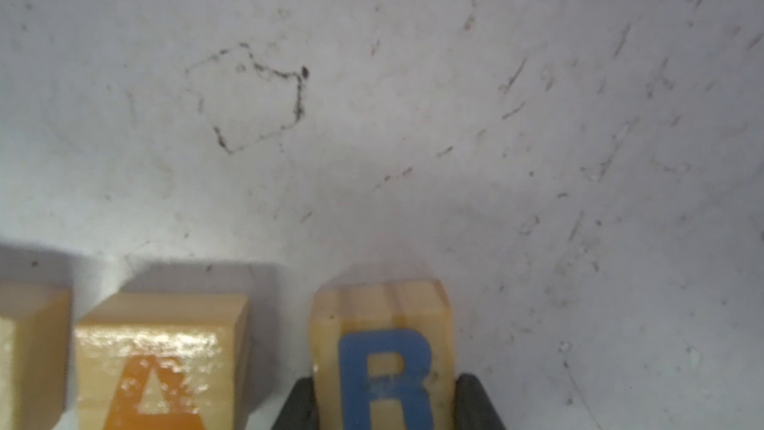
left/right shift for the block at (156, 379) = 1.8 in to the left.
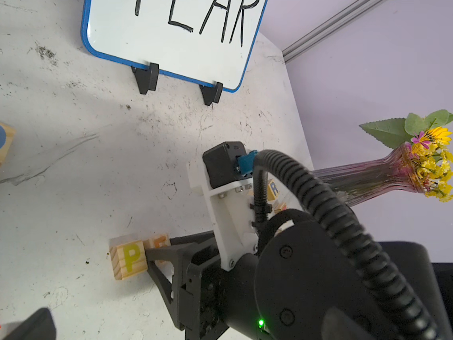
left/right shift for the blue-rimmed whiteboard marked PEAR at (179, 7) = 0.6 in to the left.
